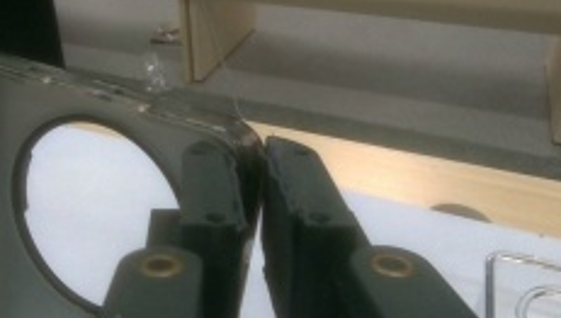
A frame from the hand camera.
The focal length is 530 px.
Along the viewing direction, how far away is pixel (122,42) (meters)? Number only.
2.20
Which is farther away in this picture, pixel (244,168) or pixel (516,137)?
pixel (516,137)
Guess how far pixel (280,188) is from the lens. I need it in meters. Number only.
0.09
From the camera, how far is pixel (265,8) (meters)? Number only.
2.39
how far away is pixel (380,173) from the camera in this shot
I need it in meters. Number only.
0.45
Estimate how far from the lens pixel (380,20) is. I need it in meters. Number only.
2.42
